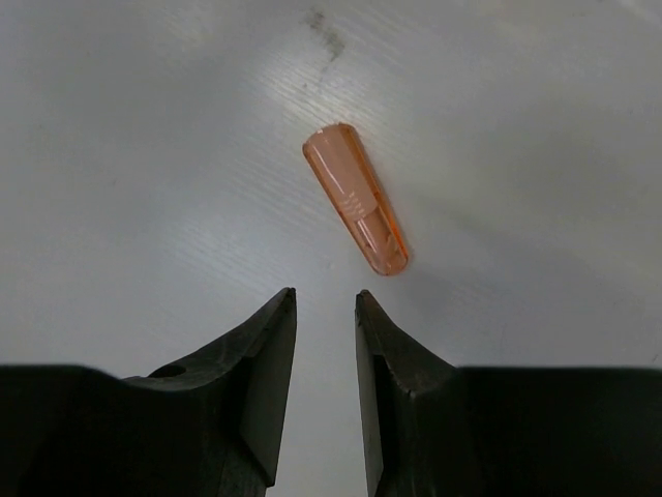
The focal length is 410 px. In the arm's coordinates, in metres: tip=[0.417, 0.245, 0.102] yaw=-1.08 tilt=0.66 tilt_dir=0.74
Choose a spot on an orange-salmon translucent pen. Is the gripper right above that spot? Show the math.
Orange-salmon translucent pen: at (334, 152)
Spot straight below the gripper: (356, 248)
Error right in the image ≈ -0.010 m
Error up in the image ≈ 0.051 m
Image right, in the arm's axes = (cos(yaw), sin(yaw)) = (cos(-1.08), sin(-1.08)) = (0.471, -0.882)
Image up, in the arm's axes = (-sin(yaw), cos(yaw)) = (0.882, 0.471)
Move = error right × image right + error up × image up = -0.010 × (0.471, -0.882) + 0.051 × (0.882, 0.471) = (0.040, 0.033) m
New position = tip + move = (0.417, 0.245) + (0.040, 0.033) = (0.457, 0.278) m
Length of the move = √(0.040² + 0.033²) = 0.052 m
Lined up (within 0.02 m)? 0.052 ≥ 0.02, so no
